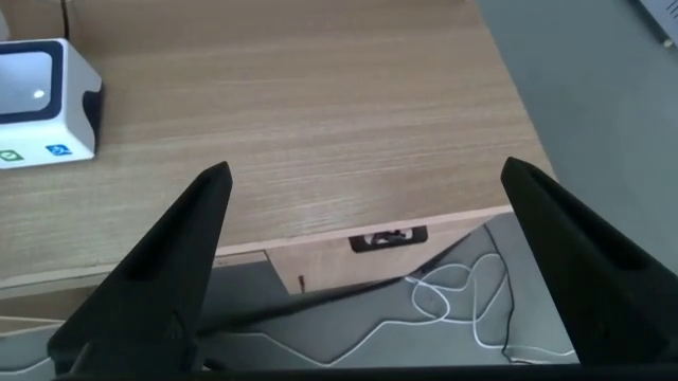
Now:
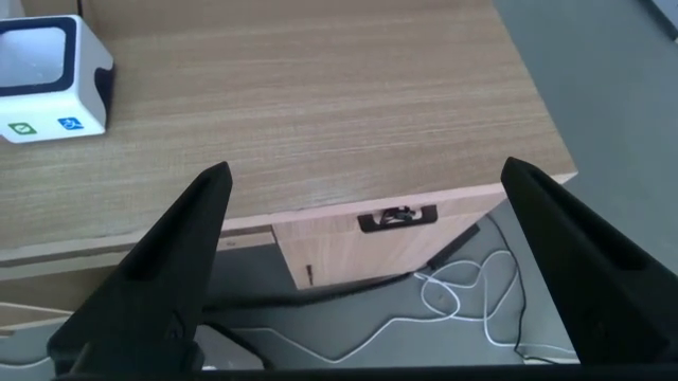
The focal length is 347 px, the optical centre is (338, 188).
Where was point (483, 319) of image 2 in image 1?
[472, 321]
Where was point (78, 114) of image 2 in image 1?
[67, 141]
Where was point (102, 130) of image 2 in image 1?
[91, 155]
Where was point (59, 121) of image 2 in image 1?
[47, 148]
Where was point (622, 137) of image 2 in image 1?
[610, 140]
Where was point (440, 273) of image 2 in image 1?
[430, 276]
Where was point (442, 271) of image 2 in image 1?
[432, 274]
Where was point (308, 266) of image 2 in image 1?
[300, 276]
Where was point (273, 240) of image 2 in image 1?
[265, 258]
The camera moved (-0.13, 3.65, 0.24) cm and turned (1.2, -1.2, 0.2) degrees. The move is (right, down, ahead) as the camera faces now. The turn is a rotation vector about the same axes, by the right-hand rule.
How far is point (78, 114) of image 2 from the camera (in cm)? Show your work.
Match in image 1: (67, 141)
Lens distortion: small
Corrected for the turn = (67, 141) rotated by (-1.2, 1.2, -0.2) degrees = (79, 150)
Parallax in y = 150 - 114 = 36 px
Pixels from centre = 150 - 188 = -38 px
Depth = (focal length × move down - pixels from centre × move ahead) / parallax = (347 × 3.65 - (-38) × 0.24) / 36 = (1266.55 - (-9.12)) / 36 = 1275.67 / 36 = 35.4 cm
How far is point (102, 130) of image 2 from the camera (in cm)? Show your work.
Match in image 1: (91, 155)
Lens distortion: small
Corrected for the turn = (91, 155) rotated by (-1.2, 1.2, -0.2) degrees = (102, 164)
Parallax in y = 164 - 130 = 34 px
Pixels from centre = 164 - 188 = -24 px
Depth = (focal length × move down - pixels from centre × move ahead) / parallax = (347 × 3.65 - (-24) × 0.24) / 34 = (1266.55 - (-5.76)) / 34 = 1272.31 / 34 = 37.4 cm
